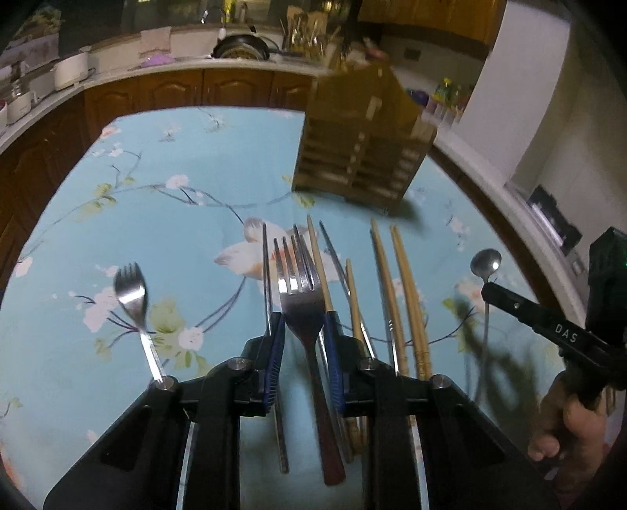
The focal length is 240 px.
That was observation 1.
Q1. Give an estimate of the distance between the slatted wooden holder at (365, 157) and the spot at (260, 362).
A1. 9.7 inches

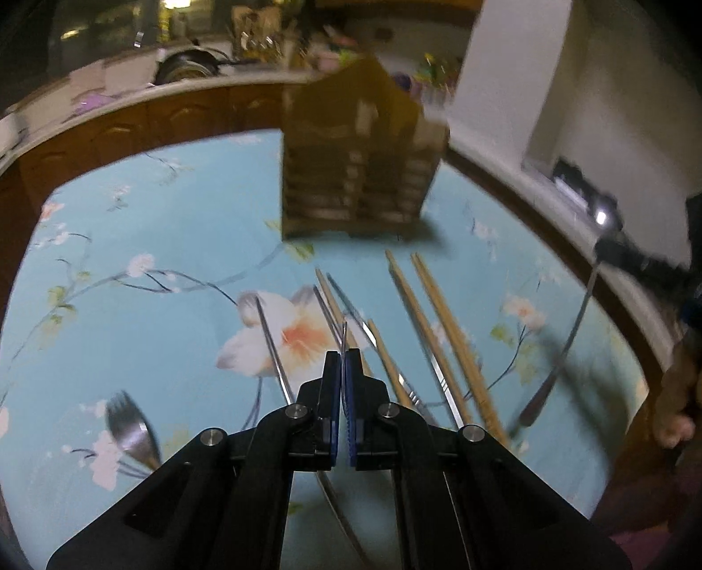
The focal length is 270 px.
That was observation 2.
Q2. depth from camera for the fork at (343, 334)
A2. 7.9 inches

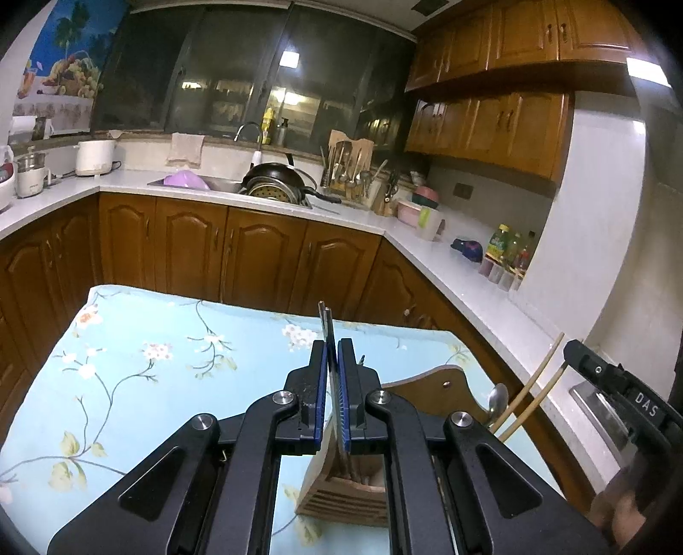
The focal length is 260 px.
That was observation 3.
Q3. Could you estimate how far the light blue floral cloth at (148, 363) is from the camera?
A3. 11.3 inches

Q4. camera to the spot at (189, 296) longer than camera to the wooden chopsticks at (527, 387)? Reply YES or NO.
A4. YES

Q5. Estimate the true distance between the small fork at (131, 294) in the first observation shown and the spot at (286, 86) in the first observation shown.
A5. 49.4 inches

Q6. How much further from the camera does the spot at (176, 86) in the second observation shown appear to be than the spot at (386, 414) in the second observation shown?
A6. 24.8 inches

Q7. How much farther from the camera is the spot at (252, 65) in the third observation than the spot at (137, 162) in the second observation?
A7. 36.8 inches

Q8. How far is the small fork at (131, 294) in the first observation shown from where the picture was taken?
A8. 6.4 inches

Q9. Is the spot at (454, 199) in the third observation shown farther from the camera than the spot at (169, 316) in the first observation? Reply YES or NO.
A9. YES

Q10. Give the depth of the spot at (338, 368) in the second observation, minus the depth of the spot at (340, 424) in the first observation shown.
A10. -1.2 inches

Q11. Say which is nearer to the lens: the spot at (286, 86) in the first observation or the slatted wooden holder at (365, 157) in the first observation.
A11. the slatted wooden holder at (365, 157) in the first observation

